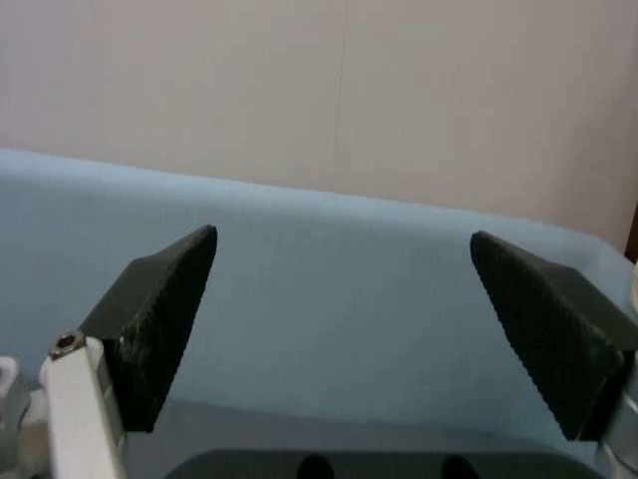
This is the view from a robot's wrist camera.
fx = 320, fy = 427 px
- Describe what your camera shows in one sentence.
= Two dark gripper fingers reach in from the left and right in front of a smooth light blue surface, with a plain pale wall behind it.
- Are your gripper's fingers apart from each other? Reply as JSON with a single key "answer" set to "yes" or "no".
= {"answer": "yes"}
- Which of the point at <291, 195> and the point at <592, 137> is the camera farther from?
= point at <592, 137>
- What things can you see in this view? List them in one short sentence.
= I can see my two dark gripper fingers with their pale mounts, a light blue padded-looking surface and a plain pale wall.
